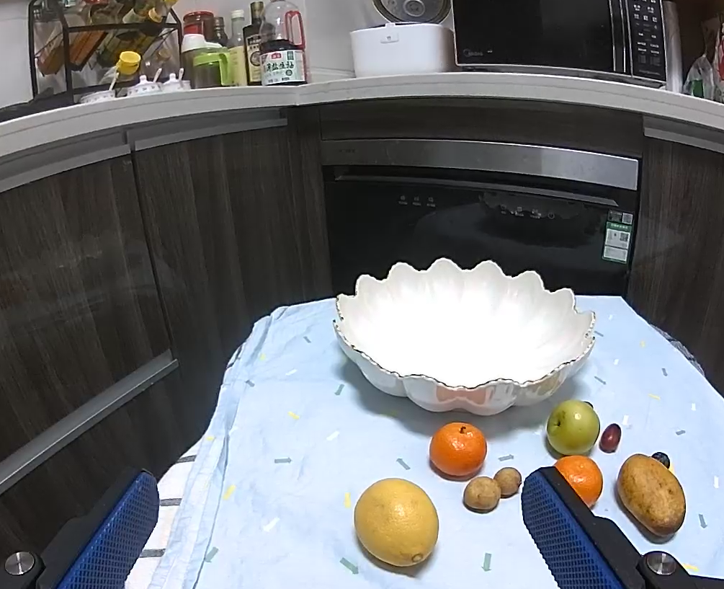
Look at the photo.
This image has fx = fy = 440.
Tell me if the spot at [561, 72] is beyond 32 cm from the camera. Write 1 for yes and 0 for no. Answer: 1
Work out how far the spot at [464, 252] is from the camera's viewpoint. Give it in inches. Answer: 31.2 in
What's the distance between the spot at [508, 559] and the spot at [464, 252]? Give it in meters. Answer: 0.605 m
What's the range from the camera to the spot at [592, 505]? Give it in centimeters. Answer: 28.4 cm
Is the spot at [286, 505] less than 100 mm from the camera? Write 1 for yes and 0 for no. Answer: 0
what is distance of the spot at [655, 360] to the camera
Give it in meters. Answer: 0.458 m
